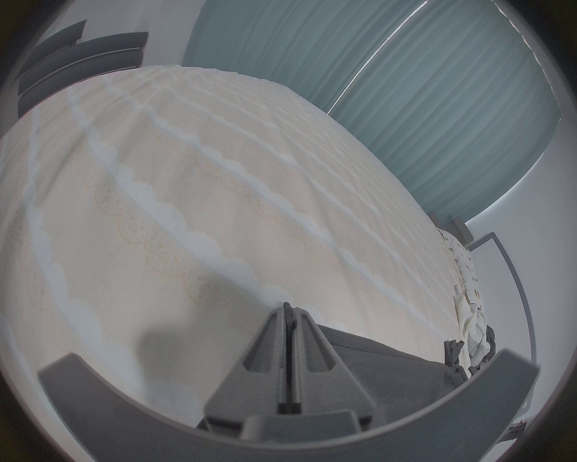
### Camera distance of point x=337, y=240? (in millimeters)
161 millimeters.

### depth from camera for point x=384, y=133
(in millimeters)
969 millimeters.

### From where the camera stands, is point x=276, y=182 or point x=159, y=231 closer?
Point x=159, y=231.

### For this image, determine the depth of point x=236, y=240. (in millimeters)
104 millimeters.

### Where along the depth axis is point x=234, y=257, counting from the camera? (in millimeters)
97 millimeters.

### Quick check: how far is point x=236, y=240 from point x=337, y=240? (in millimeters)
104 millimeters.

### Compute the depth of point x=373, y=304 in camera coordinates. (in millimeters)
139 millimeters.

### dist point x=384, y=133 to point x=373, y=304? (in millimeters)
1350 millimeters.

